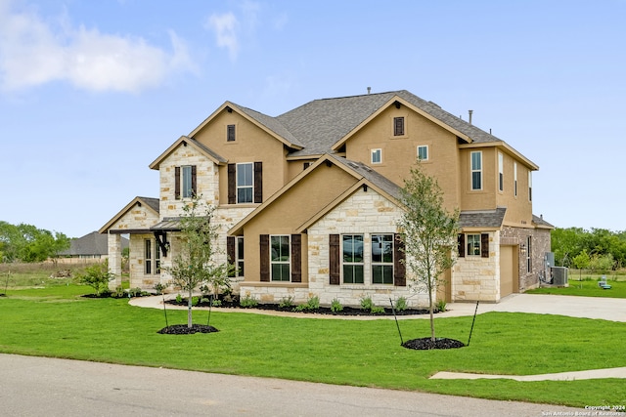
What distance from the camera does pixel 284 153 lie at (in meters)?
29.3

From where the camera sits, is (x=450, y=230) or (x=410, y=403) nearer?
(x=410, y=403)

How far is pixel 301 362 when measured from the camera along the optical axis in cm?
1323

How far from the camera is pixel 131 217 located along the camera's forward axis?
32688 millimetres

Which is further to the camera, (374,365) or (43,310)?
(43,310)

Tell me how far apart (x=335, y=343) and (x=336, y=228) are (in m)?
8.47

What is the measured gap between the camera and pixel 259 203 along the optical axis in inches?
1158

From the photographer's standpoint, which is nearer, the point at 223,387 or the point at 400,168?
the point at 223,387

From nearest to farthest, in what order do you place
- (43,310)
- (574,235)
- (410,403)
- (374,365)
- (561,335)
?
(410,403) < (374,365) < (561,335) < (43,310) < (574,235)

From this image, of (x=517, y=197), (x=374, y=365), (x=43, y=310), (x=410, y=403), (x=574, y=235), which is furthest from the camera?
(x=574, y=235)

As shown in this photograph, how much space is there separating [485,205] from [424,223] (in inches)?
479

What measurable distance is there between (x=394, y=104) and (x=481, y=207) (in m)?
5.53

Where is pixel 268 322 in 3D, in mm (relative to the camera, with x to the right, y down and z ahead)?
(-1346, 3460, 19719)

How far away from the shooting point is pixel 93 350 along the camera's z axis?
15.2 metres

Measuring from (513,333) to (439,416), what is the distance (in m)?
8.32

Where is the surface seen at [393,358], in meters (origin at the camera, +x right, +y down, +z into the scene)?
(1.67, 3.12, 13.51)

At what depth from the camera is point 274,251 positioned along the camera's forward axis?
25734 millimetres

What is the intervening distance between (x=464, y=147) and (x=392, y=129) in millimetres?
3029

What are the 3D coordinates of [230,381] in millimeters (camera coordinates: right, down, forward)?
(-1445, 3026, 11398)

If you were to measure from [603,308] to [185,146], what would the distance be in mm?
18902

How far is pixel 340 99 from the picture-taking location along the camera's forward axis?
3428 cm

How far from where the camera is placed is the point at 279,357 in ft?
45.3

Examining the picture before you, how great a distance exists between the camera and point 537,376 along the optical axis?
37.8 feet
